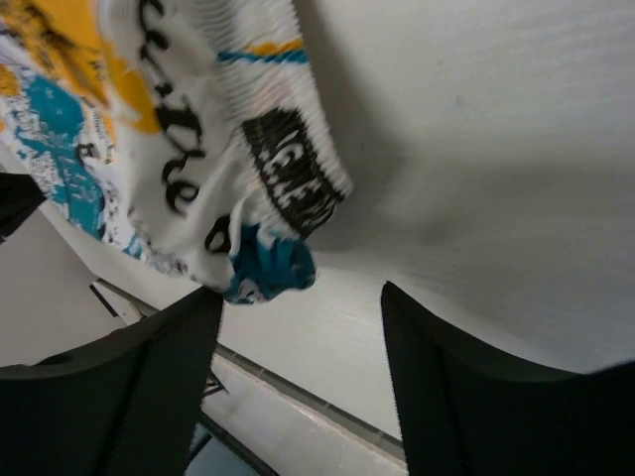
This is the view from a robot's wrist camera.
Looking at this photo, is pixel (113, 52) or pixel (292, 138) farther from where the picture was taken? pixel (292, 138)
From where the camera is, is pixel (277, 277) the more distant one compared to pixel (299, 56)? Yes.
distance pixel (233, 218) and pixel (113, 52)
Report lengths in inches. 2.0
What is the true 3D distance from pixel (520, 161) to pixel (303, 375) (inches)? 10.4
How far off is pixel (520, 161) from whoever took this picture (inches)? 3.9
